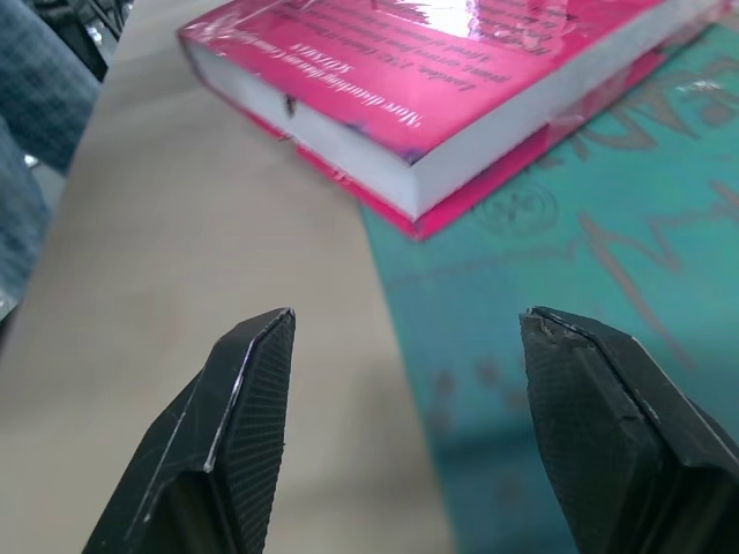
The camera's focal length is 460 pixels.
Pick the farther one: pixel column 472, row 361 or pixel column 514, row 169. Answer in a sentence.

Pixel column 514, row 169 is deeper.

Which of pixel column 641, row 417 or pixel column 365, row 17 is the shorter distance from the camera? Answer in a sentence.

Pixel column 641, row 417 is in front.

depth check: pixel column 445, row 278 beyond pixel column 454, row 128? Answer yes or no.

yes

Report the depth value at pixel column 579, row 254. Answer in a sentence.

It's 5.4 inches away.

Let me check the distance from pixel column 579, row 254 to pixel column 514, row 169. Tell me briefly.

Somewhere around 1.5 inches.

